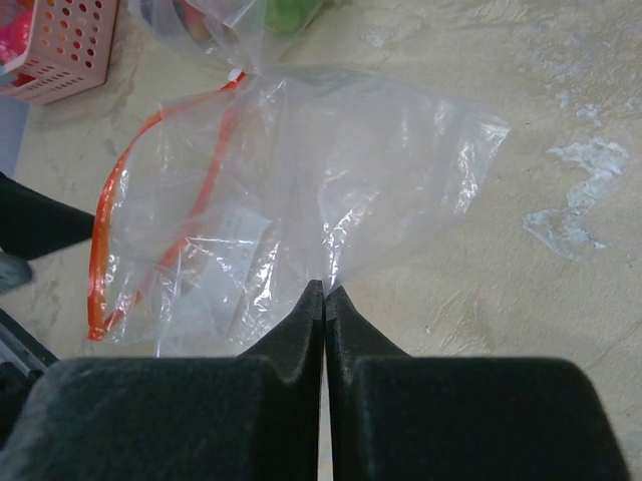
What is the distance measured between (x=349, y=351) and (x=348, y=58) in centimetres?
25.0

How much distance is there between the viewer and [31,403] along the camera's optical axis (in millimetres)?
33

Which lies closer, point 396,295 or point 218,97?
point 396,295

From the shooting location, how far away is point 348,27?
0.281m

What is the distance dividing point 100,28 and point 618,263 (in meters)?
0.565

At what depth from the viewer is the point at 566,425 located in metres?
0.031

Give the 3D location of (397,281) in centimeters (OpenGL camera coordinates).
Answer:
(4.2, -2.1, -23.8)

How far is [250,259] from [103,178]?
0.273 meters

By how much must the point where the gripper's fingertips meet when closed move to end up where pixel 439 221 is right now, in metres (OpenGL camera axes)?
(0.066, 0.030, -0.078)

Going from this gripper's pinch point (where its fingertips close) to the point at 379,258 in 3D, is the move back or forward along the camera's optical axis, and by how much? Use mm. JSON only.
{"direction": "forward", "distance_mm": 96}

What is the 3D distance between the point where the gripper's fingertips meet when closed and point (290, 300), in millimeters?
128

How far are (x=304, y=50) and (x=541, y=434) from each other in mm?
320

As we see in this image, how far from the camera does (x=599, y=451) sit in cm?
3.0

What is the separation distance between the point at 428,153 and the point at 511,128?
0.152 feet

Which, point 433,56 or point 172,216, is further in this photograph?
point 172,216

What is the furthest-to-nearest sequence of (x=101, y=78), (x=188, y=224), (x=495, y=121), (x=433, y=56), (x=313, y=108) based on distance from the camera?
(x=101, y=78) > (x=188, y=224) > (x=313, y=108) > (x=433, y=56) > (x=495, y=121)

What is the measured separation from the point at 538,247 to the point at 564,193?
2.9 centimetres

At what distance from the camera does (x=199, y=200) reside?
12.44 inches

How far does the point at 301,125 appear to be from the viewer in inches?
11.47

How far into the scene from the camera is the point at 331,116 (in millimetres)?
277

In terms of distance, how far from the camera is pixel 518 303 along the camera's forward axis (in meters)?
0.200

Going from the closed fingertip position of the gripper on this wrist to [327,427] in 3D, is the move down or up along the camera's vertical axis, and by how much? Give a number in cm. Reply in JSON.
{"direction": "down", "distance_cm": 3.1}

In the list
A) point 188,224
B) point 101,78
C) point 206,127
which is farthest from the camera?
point 101,78

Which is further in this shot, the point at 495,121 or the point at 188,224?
the point at 188,224

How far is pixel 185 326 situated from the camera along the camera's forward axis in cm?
30.3

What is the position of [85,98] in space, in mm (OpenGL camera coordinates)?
(-313, 191, -503)

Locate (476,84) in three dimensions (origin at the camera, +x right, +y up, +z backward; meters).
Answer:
(0.086, 0.093, -0.225)
